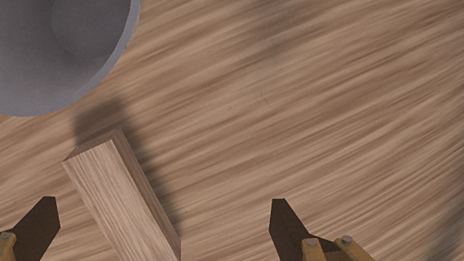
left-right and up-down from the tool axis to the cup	3.1 in to the left, then 4.0 in up
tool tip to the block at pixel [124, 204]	2.1 in
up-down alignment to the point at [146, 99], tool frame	1.8 in up
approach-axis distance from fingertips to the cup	1.8 in
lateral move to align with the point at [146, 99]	0.6 in to the left
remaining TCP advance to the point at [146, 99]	2.9 in
